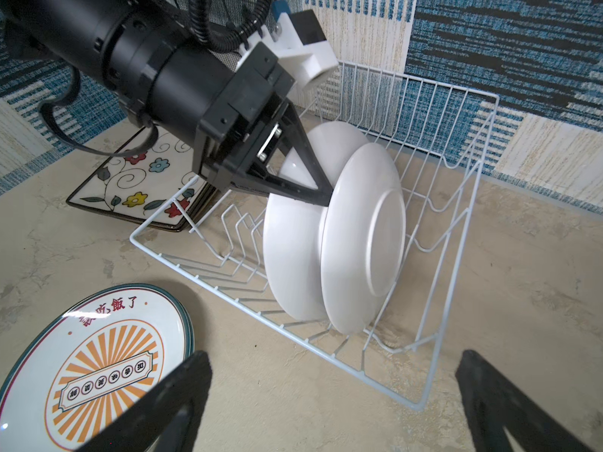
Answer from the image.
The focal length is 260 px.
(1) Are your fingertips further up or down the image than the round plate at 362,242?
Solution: down
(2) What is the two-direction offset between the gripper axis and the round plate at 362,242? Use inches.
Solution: right by 1.0 inches and down by 1.3 inches
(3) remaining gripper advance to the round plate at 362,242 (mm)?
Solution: approximately 143 millimeters
